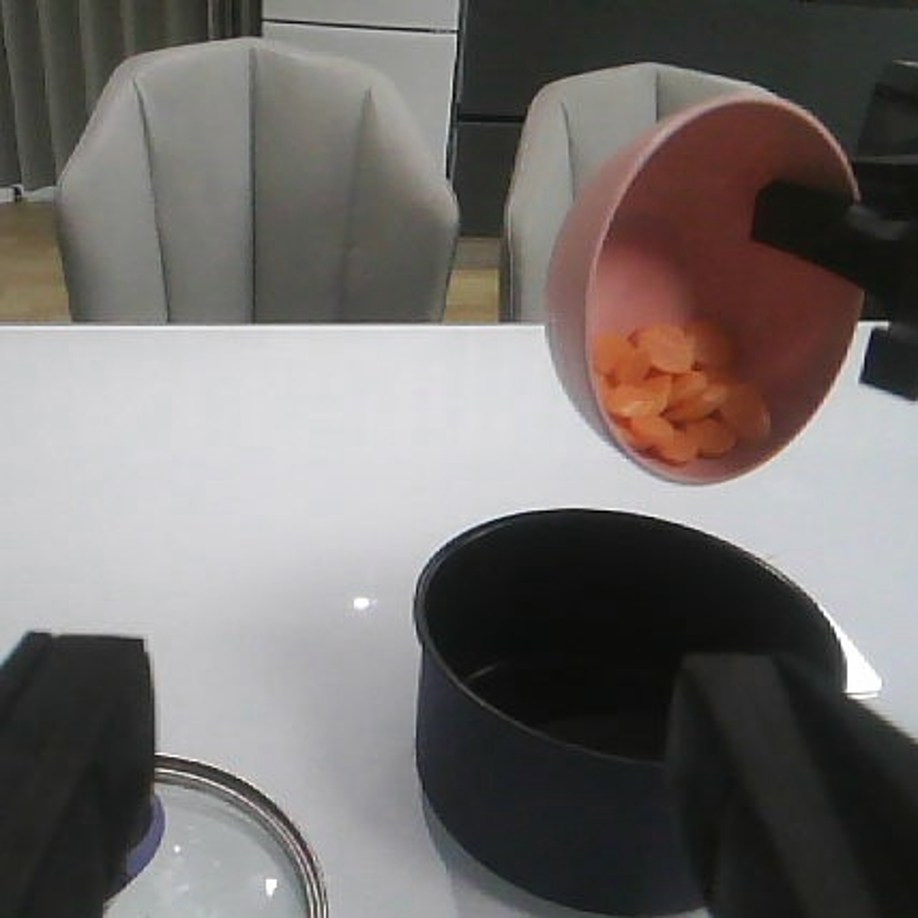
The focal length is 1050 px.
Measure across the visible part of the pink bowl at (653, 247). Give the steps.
True size: about 12.7 cm
Edge pixels: (696, 106), (711, 481)
Size in the image = sqrt((711 - 696)^2 + (481 - 106)^2) = 375 px
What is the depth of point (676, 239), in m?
0.402
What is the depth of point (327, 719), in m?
0.487
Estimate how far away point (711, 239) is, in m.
0.401
